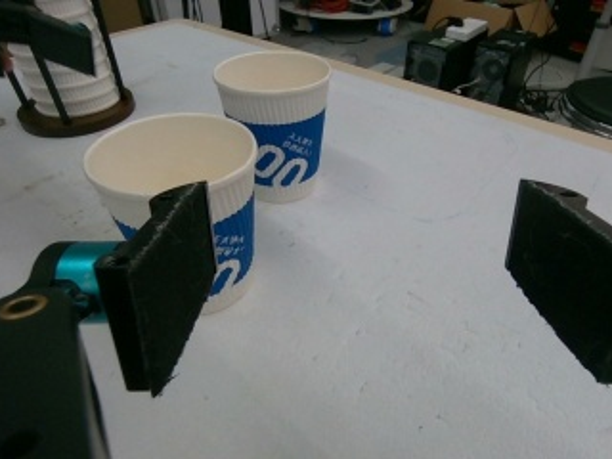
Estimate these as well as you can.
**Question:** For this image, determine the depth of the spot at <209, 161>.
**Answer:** approx. 230 millimeters

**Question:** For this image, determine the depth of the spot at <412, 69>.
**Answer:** approx. 1609 millimeters

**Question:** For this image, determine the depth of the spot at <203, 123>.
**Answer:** approx. 225 millimeters

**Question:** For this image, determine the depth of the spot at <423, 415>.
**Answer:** approx. 191 millimeters

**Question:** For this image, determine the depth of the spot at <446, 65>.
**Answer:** approx. 1531 millimeters

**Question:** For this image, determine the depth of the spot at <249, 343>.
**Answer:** approx. 225 millimeters

